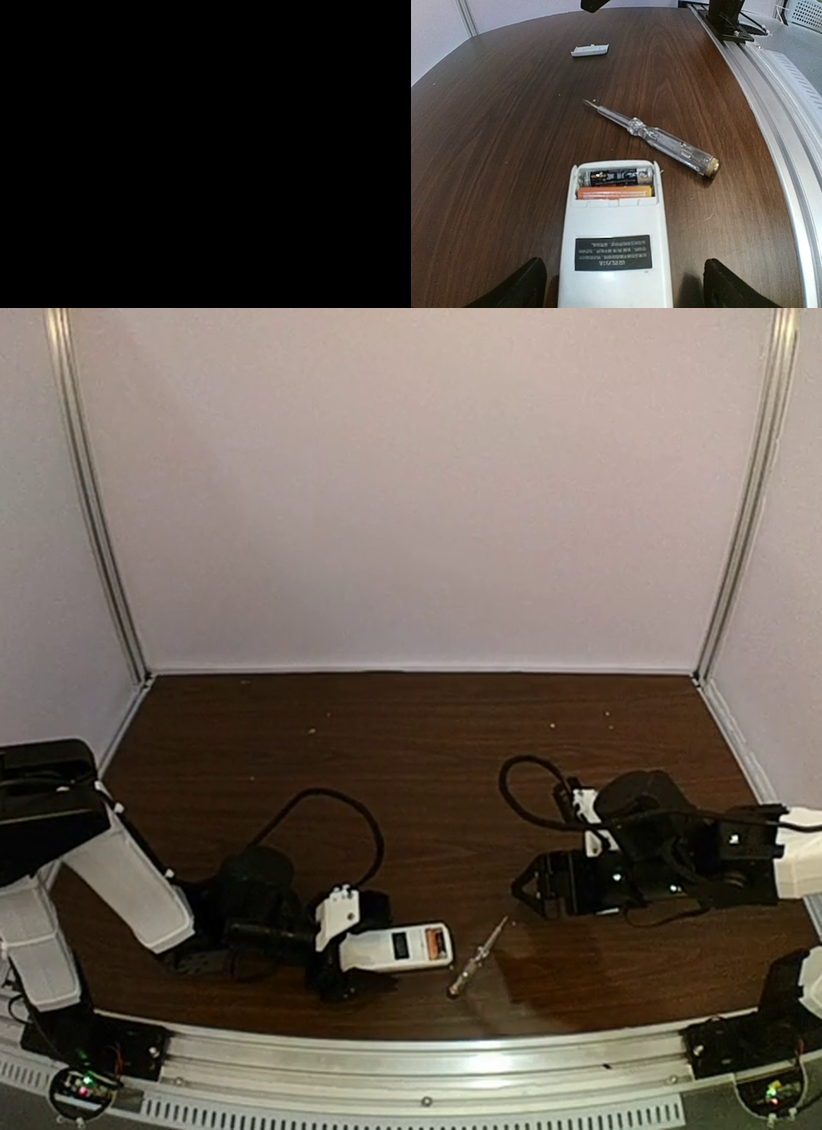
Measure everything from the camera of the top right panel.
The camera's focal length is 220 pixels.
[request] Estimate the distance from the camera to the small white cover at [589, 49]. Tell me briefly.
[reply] I'd estimate 278 millimeters.
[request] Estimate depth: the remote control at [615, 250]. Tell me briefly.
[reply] It's about 97 millimeters away.
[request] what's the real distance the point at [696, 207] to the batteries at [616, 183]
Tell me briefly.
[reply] 52 millimeters
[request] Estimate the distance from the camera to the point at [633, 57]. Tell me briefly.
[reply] The camera is 256 millimeters from the point at [633, 57].
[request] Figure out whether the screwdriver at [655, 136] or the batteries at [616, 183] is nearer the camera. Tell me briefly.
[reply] The batteries sit closer.
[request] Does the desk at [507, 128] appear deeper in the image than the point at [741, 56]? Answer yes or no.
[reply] No
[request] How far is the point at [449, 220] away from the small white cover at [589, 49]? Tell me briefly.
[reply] Straight line: 268 millimeters.
